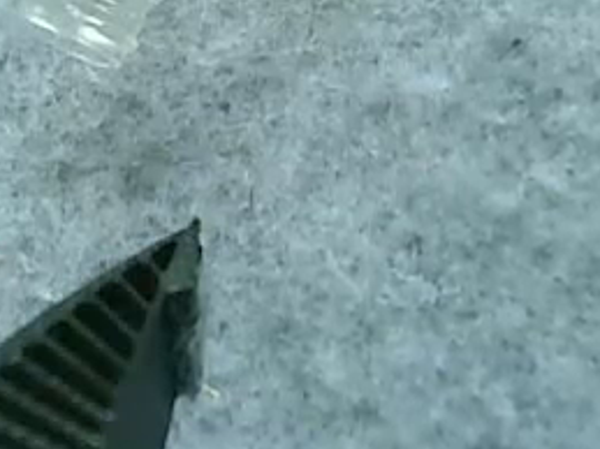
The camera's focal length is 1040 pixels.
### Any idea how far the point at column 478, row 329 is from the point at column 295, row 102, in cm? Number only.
4.0

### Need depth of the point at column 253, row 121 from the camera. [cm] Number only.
15.2

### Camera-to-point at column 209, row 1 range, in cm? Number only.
15.7

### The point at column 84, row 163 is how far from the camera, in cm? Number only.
15.7

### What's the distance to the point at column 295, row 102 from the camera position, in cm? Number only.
15.1

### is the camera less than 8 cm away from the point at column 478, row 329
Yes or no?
no

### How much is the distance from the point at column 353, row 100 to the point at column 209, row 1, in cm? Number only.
2.8

